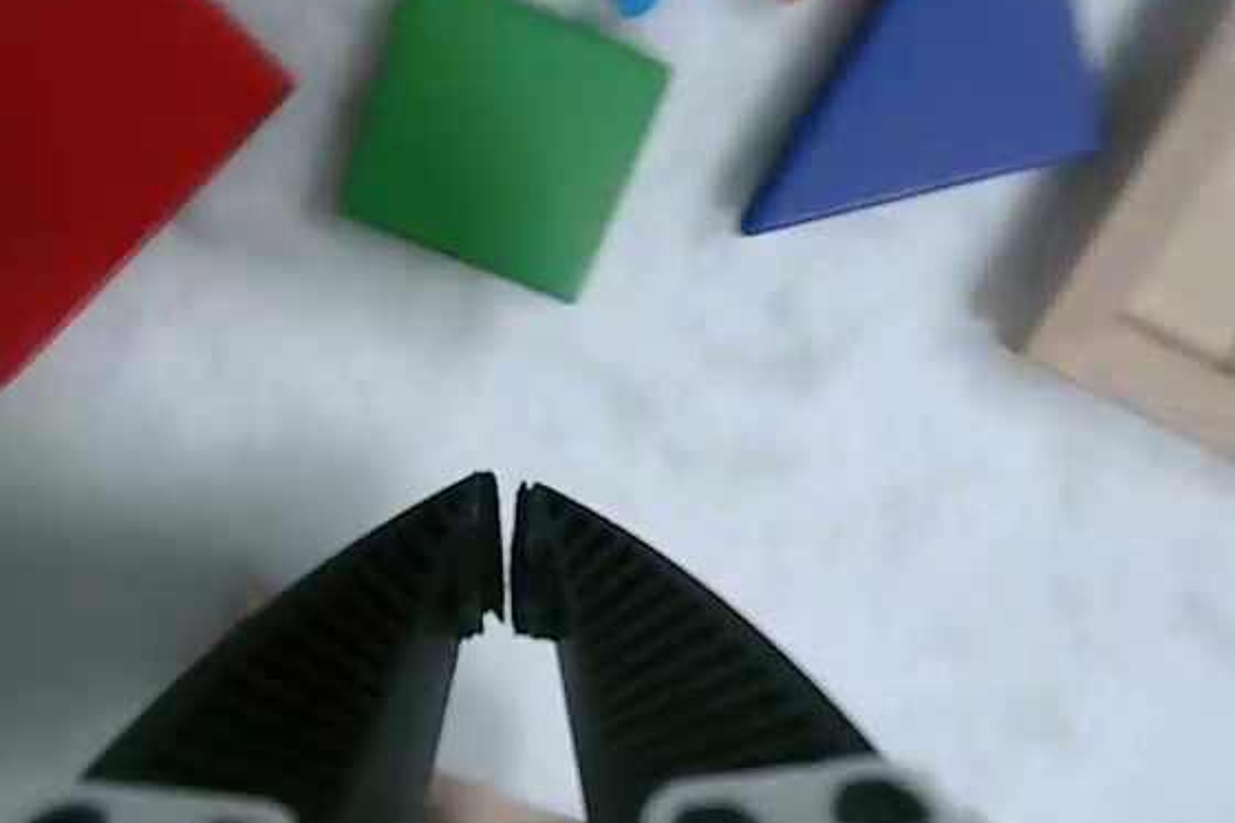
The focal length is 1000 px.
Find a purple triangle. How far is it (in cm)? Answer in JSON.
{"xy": [951, 65], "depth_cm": 13.2}
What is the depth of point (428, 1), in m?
0.129
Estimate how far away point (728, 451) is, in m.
0.158
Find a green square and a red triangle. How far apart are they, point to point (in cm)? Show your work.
Green square: at (506, 129), depth ≈ 13.5 cm
Red triangle: at (45, 78), depth ≈ 13.4 cm
Gap across the image ≈ 6.2 cm
Depth gap = 13.5 - 13.4 = 0.1 cm
Distance = √(gap across the image² + depth gap²) = √(6.2² + 0.1²) = 6.2 cm
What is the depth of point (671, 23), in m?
0.135
